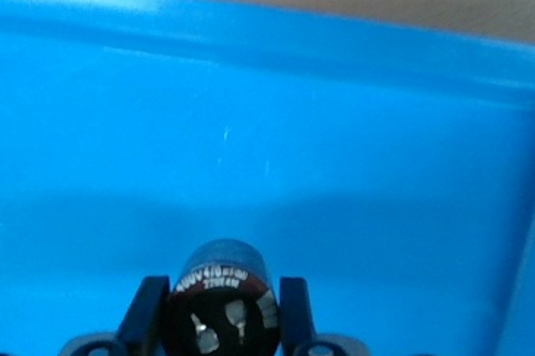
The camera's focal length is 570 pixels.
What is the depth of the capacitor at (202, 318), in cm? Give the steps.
Actual span: about 2.9 cm
Opposite edges: (161, 329), (276, 300)
Span in pixels = sqrt((276 - 161)^2 + (329 - 300)^2) = 119 px
Distance = focal length * actual span / span in pixels = 570 * 2.9 / 119 = 13.9 cm
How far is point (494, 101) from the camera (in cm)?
21.2
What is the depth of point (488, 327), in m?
0.235
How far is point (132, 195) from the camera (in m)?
0.225
